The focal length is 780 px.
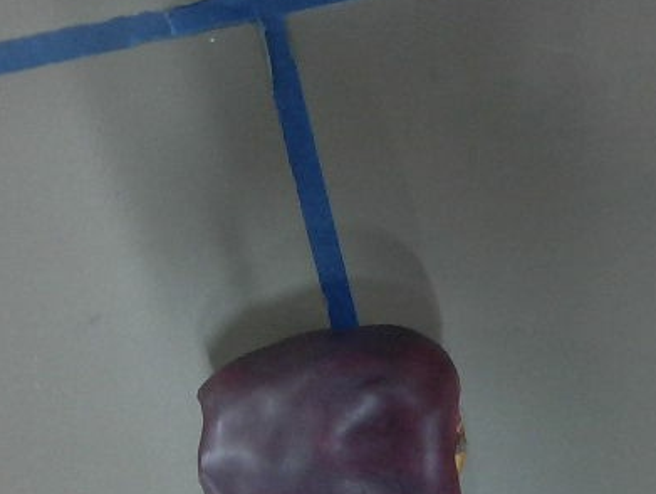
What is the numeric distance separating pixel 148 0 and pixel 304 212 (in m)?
0.081

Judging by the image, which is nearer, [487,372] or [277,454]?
[277,454]

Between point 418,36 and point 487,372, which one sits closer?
point 418,36

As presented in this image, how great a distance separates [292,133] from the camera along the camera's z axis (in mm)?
261

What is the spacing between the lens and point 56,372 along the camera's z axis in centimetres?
27.4

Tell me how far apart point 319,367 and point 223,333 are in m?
0.056

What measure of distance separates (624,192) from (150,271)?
0.543ft

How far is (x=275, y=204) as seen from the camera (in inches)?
10.43

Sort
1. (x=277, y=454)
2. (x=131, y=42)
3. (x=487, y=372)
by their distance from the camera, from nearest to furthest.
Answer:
1. (x=277, y=454)
2. (x=131, y=42)
3. (x=487, y=372)

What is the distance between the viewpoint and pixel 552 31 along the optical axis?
0.256 metres

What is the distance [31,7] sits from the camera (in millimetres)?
252

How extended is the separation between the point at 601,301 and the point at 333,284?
97 mm

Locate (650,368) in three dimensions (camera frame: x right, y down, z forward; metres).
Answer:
(0.119, 0.045, 0.278)

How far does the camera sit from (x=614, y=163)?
0.264 metres

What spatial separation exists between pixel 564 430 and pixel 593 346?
3.4 centimetres

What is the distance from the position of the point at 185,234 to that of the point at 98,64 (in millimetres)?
59

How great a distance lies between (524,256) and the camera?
0.269 metres

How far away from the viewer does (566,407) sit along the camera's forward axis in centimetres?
28.0

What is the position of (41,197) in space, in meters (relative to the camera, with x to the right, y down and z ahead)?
(-0.093, -0.016, 0.263)

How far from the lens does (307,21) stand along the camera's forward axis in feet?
0.835

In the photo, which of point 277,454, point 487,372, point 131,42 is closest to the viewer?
point 277,454

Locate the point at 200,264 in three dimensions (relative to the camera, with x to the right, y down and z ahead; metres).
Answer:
(-0.043, 0.006, 0.268)
